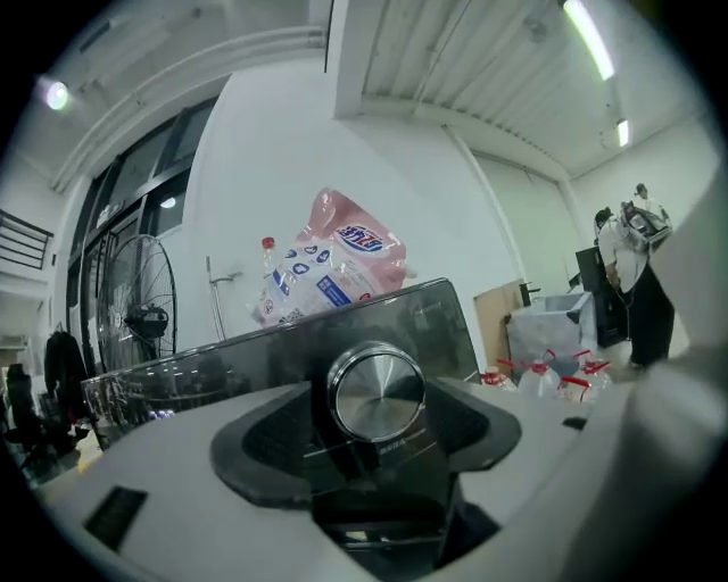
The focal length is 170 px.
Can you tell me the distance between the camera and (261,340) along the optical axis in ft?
0.323

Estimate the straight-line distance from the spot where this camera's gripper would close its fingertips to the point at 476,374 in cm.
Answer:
10.2

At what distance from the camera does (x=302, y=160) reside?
0.905m

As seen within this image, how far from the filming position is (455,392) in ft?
0.259

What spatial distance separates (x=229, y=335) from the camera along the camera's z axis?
0.720m

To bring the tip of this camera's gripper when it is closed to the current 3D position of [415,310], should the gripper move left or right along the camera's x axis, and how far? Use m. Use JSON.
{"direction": "right", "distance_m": 0.030}

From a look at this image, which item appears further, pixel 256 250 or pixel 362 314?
pixel 256 250

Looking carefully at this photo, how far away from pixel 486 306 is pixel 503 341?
0.296 metres

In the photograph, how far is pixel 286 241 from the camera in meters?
0.837

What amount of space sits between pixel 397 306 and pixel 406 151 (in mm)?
1478

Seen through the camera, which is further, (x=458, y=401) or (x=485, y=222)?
(x=485, y=222)

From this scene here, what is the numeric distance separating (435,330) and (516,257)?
1.585m

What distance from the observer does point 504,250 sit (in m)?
1.143

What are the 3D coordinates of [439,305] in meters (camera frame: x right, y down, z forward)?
(0.062, 0.010, 0.139)

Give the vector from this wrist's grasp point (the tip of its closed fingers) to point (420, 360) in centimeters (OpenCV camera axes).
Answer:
(3.3, -0.1, 1.5)

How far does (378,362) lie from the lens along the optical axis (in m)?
0.104

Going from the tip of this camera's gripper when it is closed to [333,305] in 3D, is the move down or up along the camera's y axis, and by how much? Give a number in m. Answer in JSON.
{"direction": "up", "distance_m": 0.039}

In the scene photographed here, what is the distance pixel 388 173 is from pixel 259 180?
2.714 ft

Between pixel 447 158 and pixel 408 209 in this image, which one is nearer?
pixel 408 209

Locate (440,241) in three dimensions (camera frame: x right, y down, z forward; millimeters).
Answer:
(469, -329, 1018)

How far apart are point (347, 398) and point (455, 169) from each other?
170.7cm

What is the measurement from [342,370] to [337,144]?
140.2 cm

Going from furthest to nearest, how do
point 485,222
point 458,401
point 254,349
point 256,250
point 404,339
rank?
point 485,222, point 256,250, point 404,339, point 254,349, point 458,401

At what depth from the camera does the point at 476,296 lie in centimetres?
102.3

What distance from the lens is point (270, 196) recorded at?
0.845 m

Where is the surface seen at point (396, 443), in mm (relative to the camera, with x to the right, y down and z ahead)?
(22, 115, 105)

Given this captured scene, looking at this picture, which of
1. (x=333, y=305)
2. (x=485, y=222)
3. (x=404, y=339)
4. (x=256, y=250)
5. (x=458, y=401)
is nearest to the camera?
(x=458, y=401)
